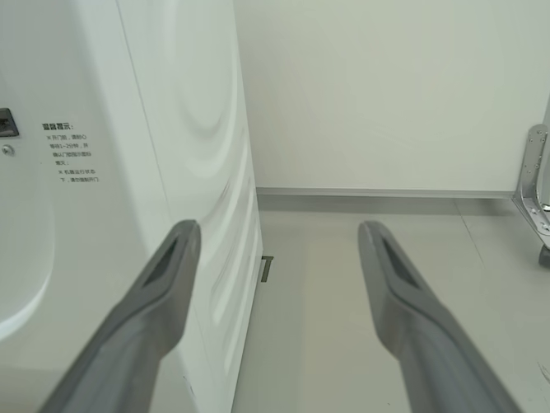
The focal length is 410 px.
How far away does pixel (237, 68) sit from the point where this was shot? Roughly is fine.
I'd say 62 centimetres.
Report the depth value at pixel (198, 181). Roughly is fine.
It's about 42 centimetres away.
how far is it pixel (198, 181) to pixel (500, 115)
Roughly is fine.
About 65 centimetres apart.
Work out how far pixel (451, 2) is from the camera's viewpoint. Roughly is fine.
Somewhere near 69 centimetres.
